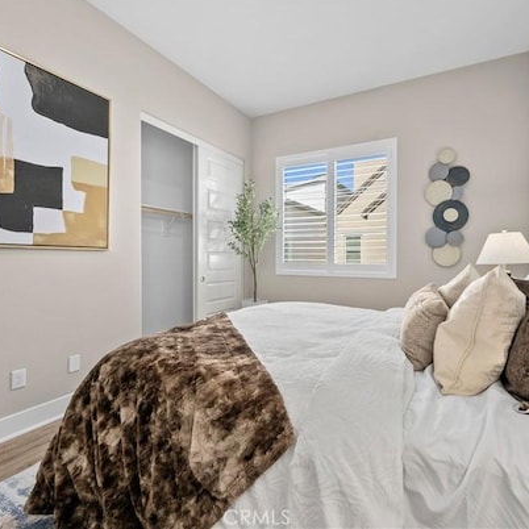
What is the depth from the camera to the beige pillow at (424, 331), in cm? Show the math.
Opposite edges: (435, 285), (409, 362)
True size across the view ~ 31.7 cm
Size in pixels = sqrt((435 - 409)**2 + (362 - 285)**2) = 81 px
Focal length ~ 320 px
Depth = focal length * true size / size in pixels = 320 * 31.7 / 81 = 125.2 cm
